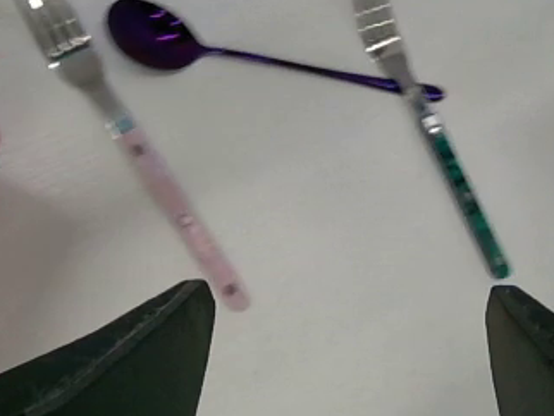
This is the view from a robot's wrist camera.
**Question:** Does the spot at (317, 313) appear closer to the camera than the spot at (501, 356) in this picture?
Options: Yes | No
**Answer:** No

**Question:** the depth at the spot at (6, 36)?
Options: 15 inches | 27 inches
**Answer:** 15 inches

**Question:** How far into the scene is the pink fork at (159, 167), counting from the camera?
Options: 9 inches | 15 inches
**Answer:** 15 inches

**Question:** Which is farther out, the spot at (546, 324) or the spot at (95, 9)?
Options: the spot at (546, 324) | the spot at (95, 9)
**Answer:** the spot at (95, 9)

